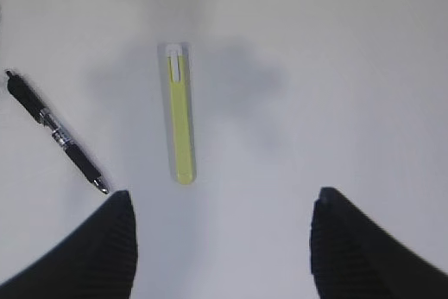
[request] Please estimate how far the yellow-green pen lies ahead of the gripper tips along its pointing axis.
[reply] roughly 24.8 centimeters
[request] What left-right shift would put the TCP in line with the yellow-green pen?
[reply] left: 3.2 centimeters
